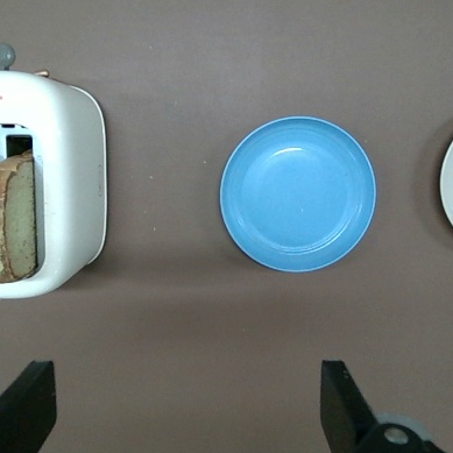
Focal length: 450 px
Up or down relative to the camera picture to get the arm pointing at the blue plate at pixel <298, 195>?
A: down
B: up
=> B
Up or down relative to the camera picture to get the arm pointing at the bread slice at pixel <8, 195>?
A: down
B: up
=> B
Give the lateral move that would center the gripper on the blue plate at pixel <298, 195>.
A: right: 115 mm
B: left: 115 mm
=> A
How far must I push the gripper forward so the fingertips line up with the blue plate at pixel <298, 195>?
A: 860 mm
B: 218 mm
C: 433 mm
D: 110 mm
=> C
In the approach direction, what's the distance between the fingertips and the bread slice at pixel <8, 195>?
A: 893 mm
B: 216 mm
C: 1813 mm
D: 439 mm
=> B
Is the bread slice at pixel <8, 195> on the gripper's right or left side?
A: right
B: left
=> B
